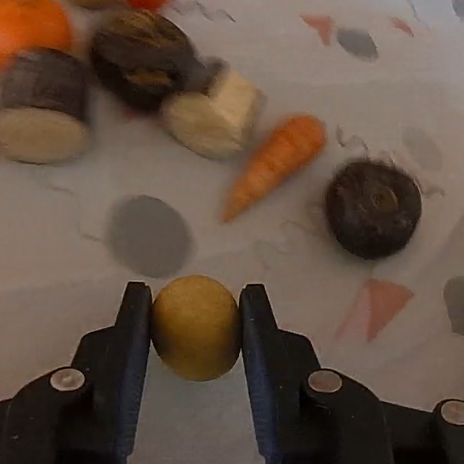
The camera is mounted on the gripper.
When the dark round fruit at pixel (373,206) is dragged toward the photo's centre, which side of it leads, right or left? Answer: Left.
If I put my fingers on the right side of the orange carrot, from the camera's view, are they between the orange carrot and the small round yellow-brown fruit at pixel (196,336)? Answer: No.
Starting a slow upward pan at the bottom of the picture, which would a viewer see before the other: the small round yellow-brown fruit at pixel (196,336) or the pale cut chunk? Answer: The small round yellow-brown fruit.
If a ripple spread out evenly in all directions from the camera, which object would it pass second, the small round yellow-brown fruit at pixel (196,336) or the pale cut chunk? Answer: The pale cut chunk.
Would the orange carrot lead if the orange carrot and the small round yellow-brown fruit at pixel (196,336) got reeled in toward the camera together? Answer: No.
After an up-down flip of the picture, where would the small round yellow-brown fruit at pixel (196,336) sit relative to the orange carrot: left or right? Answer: Left.
